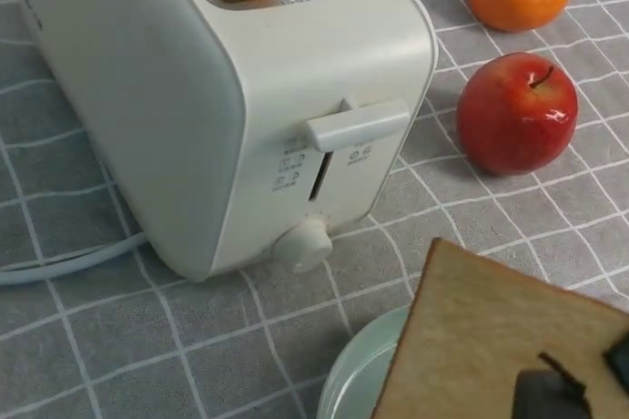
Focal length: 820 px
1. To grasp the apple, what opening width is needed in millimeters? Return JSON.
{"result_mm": 82}
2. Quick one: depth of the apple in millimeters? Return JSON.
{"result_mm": 531}
